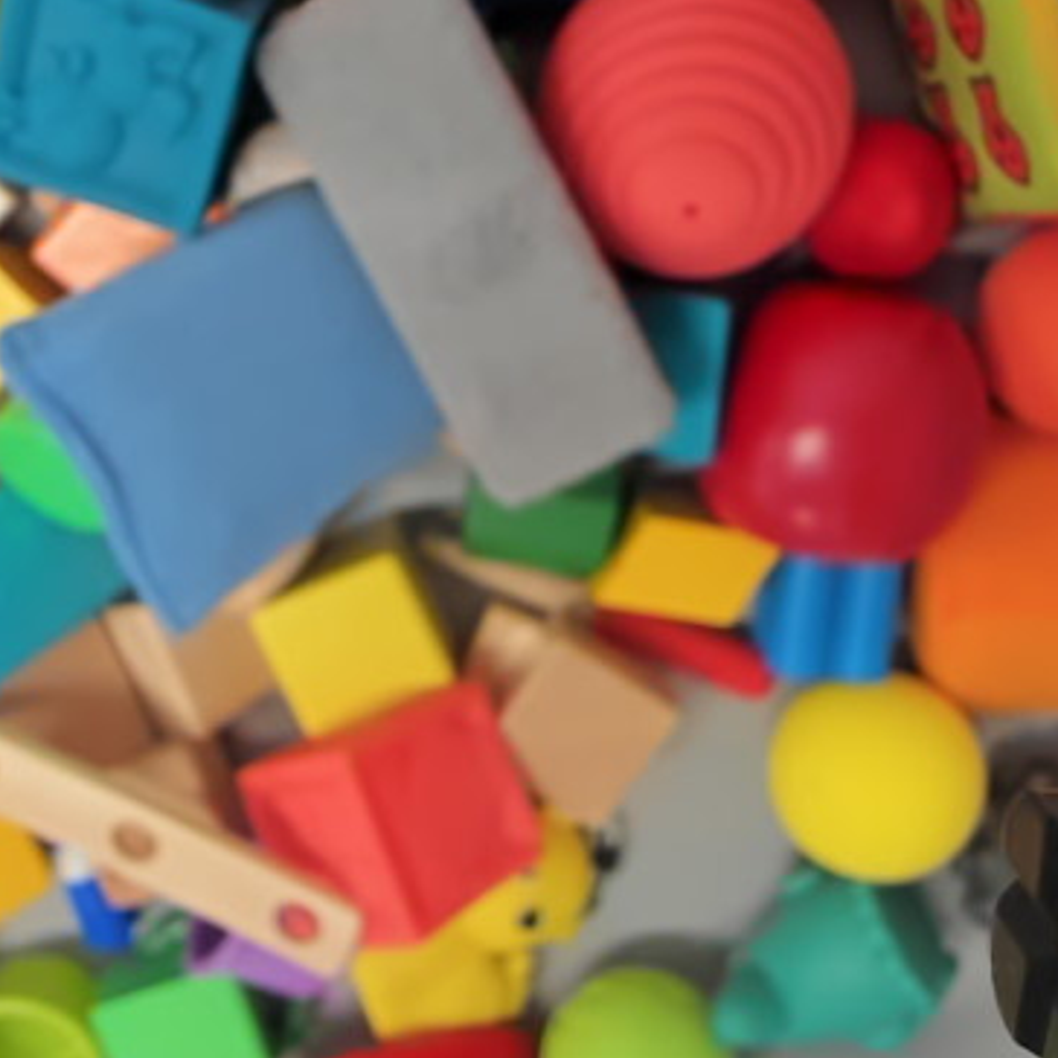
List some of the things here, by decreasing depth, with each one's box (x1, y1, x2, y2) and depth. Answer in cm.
teal rubber block: [712, 866, 956, 1049], 42.5 cm
yellow ball: [770, 677, 985, 884], 40.9 cm
red cube: [238, 683, 541, 945], 39.4 cm
teal rubber block: [634, 291, 732, 471], 37.5 cm

